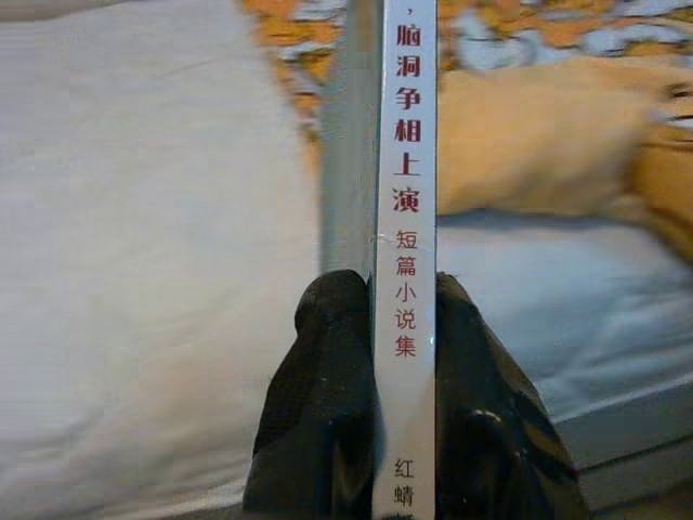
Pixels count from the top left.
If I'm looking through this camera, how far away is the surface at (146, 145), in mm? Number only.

522

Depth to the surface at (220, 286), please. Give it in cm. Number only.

35.6

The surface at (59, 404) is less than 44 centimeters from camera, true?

yes

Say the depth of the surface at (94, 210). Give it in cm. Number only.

43.6

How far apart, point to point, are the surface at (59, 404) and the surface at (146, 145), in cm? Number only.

32.3

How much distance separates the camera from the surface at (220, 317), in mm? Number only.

339

